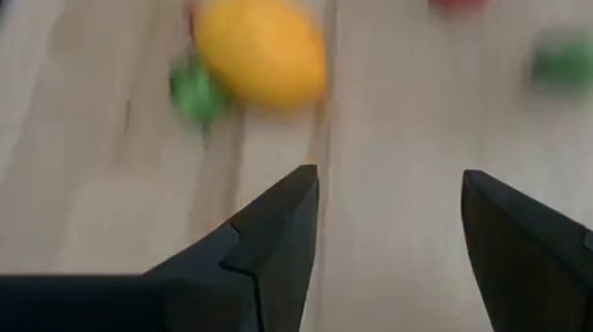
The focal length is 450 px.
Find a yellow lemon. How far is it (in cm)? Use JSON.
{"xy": [257, 32], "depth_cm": 20.7}
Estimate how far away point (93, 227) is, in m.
0.235
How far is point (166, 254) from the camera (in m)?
0.225
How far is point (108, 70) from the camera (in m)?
0.273
